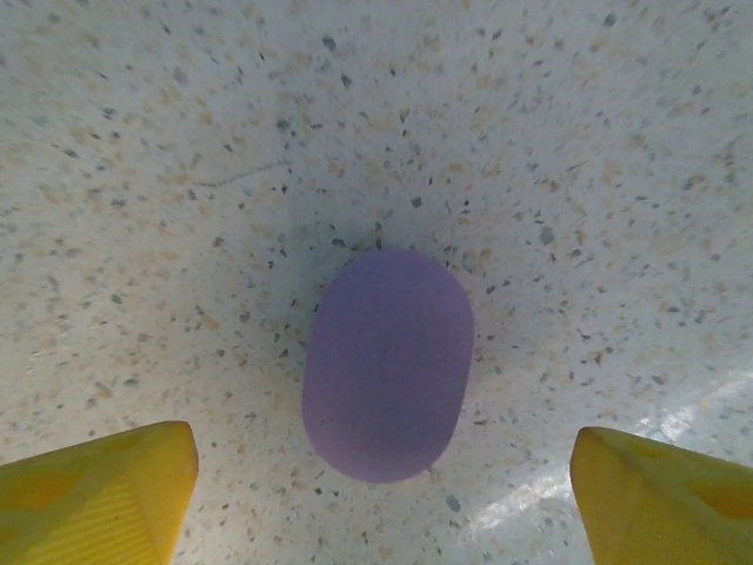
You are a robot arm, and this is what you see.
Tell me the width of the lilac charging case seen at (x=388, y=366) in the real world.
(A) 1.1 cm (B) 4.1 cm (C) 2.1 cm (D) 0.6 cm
B
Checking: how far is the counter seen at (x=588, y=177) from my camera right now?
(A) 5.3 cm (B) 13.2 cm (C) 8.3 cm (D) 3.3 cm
B
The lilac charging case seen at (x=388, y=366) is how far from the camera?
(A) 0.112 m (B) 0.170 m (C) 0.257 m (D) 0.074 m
A
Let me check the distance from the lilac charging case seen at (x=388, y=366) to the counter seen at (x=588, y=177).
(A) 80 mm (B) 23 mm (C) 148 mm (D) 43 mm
A
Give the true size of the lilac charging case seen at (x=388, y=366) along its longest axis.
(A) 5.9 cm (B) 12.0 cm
A
